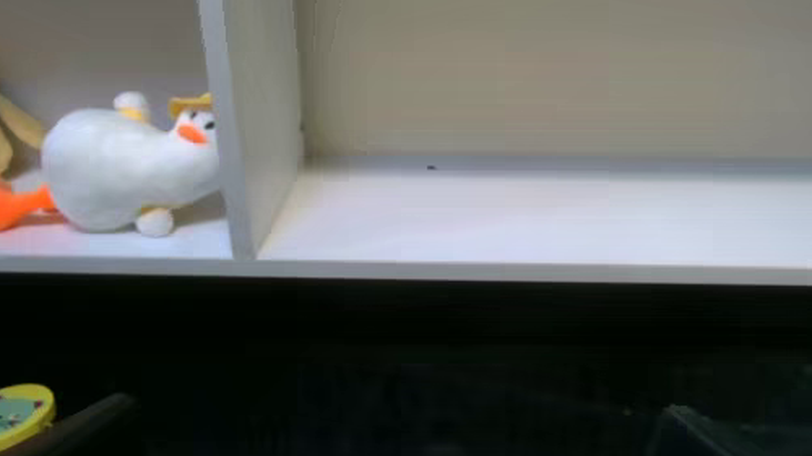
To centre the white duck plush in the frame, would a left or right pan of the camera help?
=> left
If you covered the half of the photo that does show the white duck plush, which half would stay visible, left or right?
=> right
